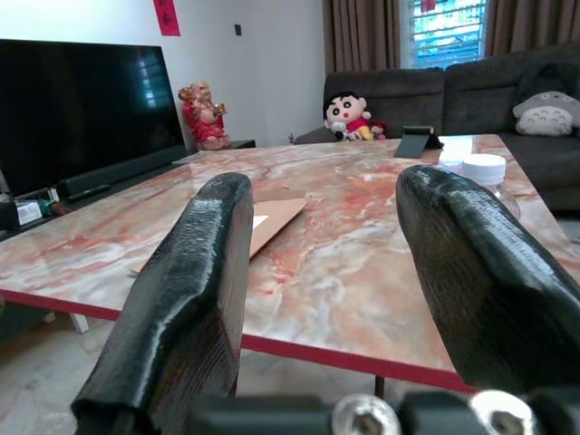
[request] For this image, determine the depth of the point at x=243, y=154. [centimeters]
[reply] 118.9 centimeters
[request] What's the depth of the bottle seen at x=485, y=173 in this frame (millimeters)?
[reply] 260 millimeters
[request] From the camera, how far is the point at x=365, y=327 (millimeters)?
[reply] 322 millimeters
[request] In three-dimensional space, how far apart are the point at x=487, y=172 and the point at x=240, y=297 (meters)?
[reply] 0.243 meters
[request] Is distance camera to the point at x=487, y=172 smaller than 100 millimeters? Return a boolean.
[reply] false
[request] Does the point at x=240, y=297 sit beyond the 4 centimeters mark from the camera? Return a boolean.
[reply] true
